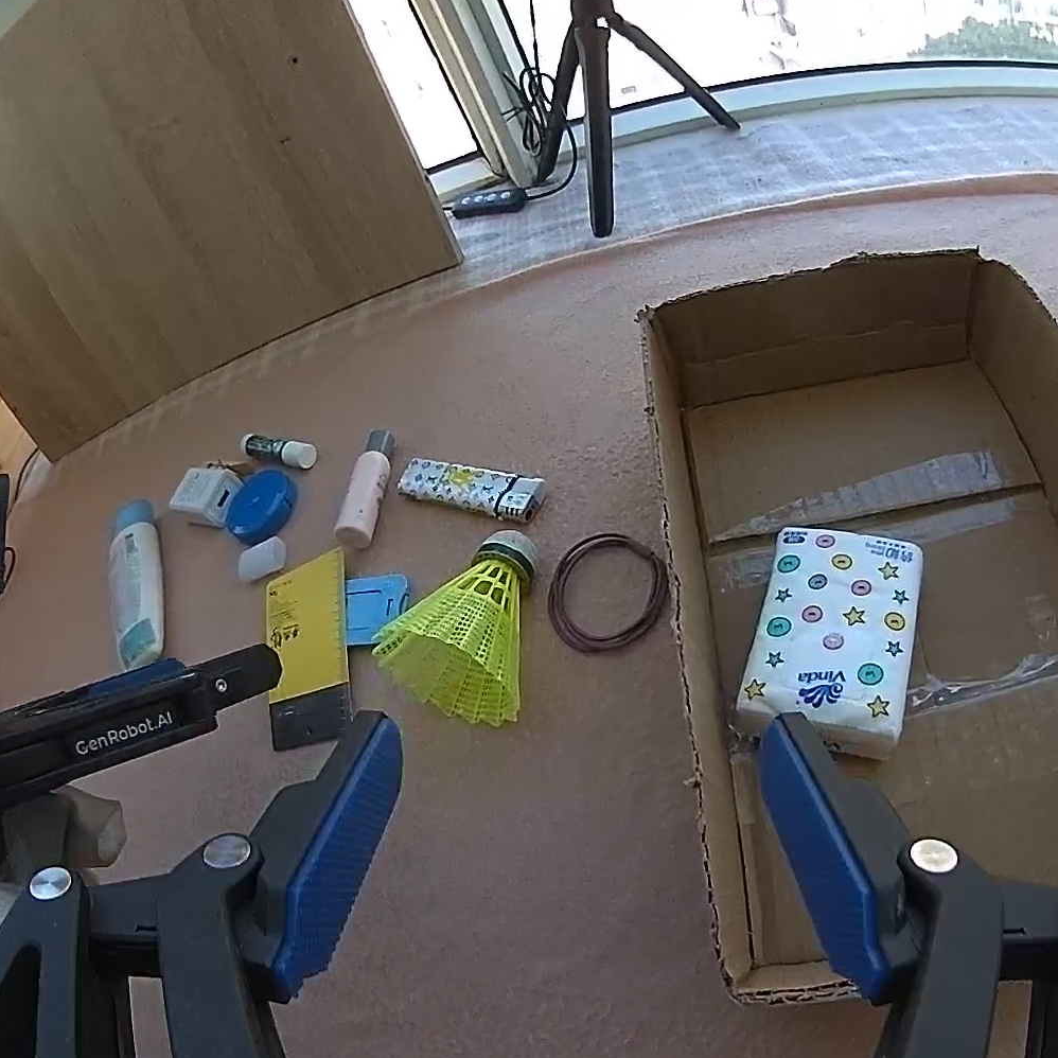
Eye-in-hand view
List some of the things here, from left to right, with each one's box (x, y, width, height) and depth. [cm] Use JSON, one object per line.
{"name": "white bottle", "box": [109, 499, 56, 171], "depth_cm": 35.4}
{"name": "blue round container", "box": [225, 469, 72, 78], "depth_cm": 36.1}
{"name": "pink bottle", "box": [334, 429, 60, 120], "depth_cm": 32.1}
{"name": "blue card", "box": [346, 575, 64, 72], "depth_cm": 30.6}
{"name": "yellow shuttlecock", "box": [373, 530, 164, 196], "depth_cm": 22.4}
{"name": "white tissue pack", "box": [736, 528, 186, 231], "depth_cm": 19.7}

